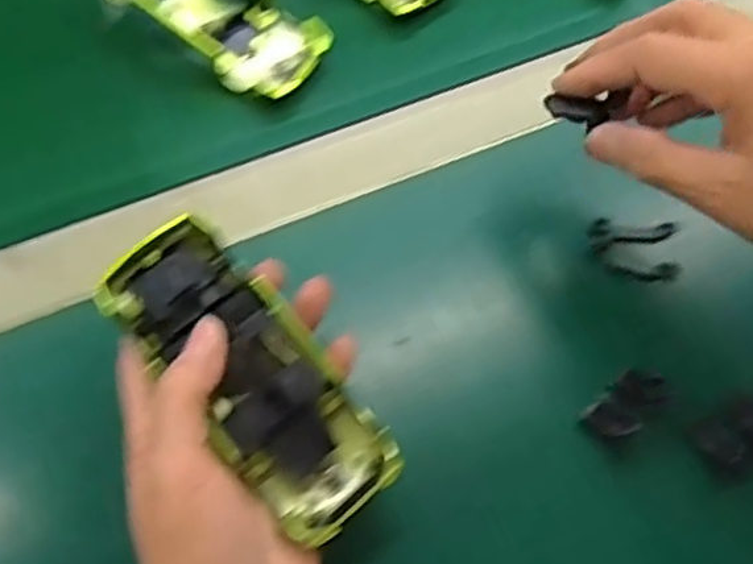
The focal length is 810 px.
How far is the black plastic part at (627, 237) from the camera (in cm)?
38.9
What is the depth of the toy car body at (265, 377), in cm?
31.4
